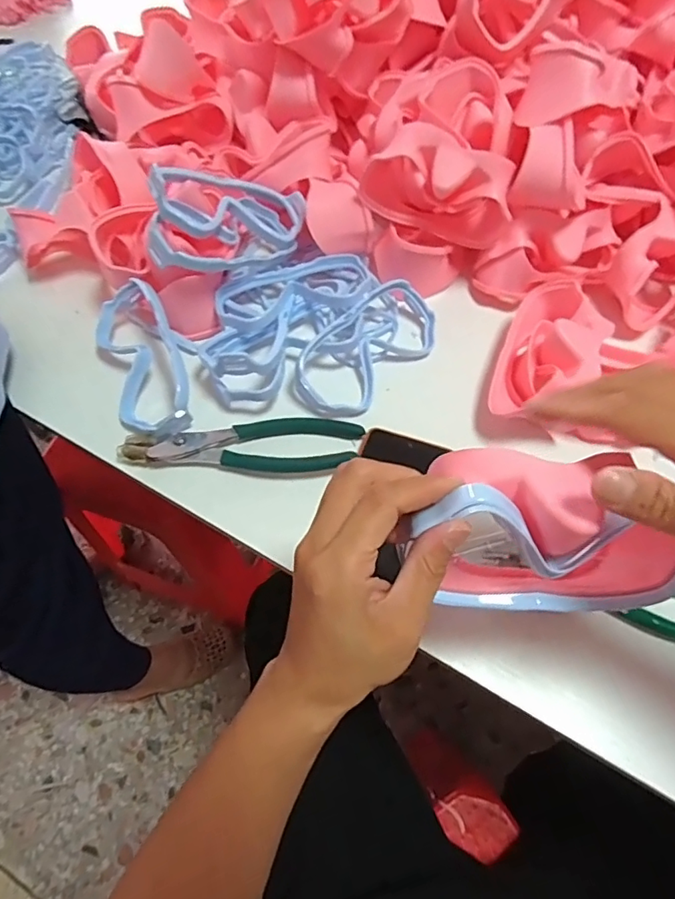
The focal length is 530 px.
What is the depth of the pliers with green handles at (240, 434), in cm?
45.4
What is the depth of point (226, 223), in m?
0.462
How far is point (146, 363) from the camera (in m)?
0.445
